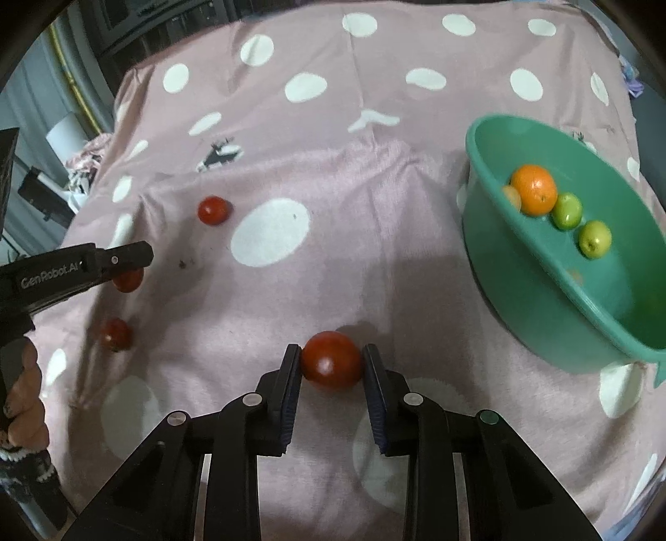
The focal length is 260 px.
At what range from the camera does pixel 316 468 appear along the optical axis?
0.109 m

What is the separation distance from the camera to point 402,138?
0.198 metres

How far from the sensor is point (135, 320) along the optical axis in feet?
0.567

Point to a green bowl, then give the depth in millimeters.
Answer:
[541,300], 83 millimeters

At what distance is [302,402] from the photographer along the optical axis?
0.423ft

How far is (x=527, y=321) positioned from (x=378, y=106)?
31.9 centimetres

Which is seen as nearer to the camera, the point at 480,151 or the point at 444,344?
the point at 444,344

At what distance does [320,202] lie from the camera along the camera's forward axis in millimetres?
206

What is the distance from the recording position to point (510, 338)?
124 mm

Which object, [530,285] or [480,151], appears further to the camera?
[480,151]

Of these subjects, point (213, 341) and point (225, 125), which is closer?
point (213, 341)

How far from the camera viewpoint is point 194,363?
0.149 metres

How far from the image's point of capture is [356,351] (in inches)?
4.44

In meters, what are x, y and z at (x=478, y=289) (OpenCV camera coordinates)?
(0.089, 0.002, 0.138)

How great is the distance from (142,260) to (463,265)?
0.656 ft

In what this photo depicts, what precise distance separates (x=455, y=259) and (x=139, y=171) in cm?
46.9

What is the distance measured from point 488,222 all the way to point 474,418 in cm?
8.8

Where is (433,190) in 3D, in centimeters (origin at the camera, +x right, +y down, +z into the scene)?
(7.0, -6.6, 16.0)
